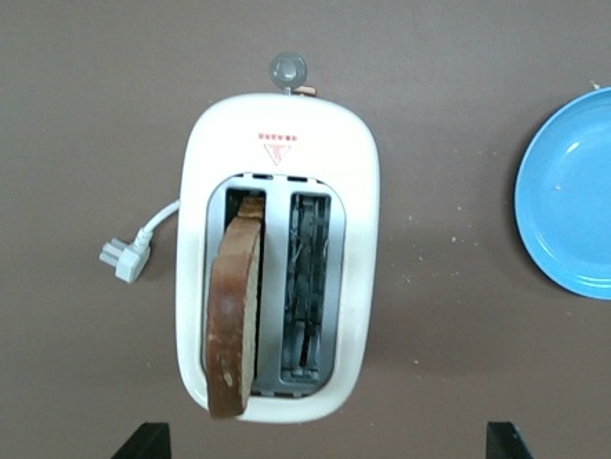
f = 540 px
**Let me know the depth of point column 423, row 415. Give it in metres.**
0.531 metres

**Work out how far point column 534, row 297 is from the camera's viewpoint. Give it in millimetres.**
506 millimetres

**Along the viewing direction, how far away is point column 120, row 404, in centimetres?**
54.8 centimetres

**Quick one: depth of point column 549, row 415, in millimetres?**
523 millimetres

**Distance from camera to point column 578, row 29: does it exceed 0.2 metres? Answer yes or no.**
yes

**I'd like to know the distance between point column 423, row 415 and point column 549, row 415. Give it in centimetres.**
13.1 centimetres

